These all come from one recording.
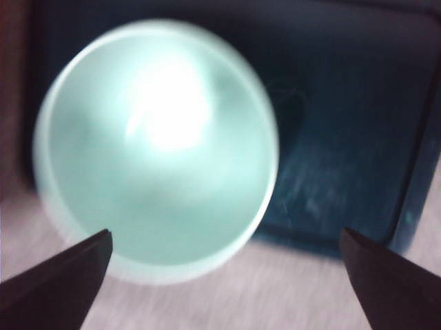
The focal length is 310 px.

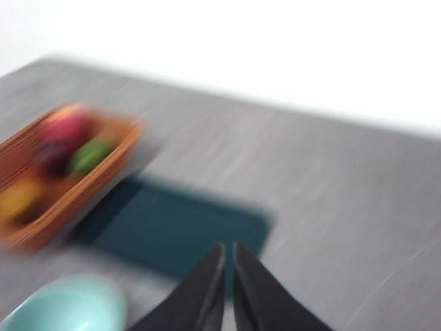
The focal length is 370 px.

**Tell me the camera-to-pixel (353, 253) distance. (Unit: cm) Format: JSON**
{"estimate_cm": 52.5}

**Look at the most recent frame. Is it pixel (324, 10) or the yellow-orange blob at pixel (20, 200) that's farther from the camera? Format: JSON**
{"estimate": "pixel (324, 10)"}

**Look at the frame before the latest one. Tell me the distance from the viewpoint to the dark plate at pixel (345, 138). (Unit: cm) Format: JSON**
{"estimate_cm": 18.9}

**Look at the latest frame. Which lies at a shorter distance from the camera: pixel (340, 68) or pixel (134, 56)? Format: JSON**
{"estimate": "pixel (340, 68)"}

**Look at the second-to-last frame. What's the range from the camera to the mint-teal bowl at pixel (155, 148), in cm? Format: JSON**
{"estimate_cm": 19.9}

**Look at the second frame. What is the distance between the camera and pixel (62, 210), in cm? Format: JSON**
{"estimate_cm": 51.8}

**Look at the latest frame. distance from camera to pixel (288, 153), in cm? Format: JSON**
{"estimate_cm": 71.9}

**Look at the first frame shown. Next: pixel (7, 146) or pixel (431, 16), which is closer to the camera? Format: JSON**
{"estimate": "pixel (431, 16)"}

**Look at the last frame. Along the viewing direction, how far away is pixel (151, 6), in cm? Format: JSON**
{"estimate_cm": 87.1}

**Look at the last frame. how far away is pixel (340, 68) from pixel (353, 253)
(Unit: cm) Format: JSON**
{"estimate_cm": 41.9}

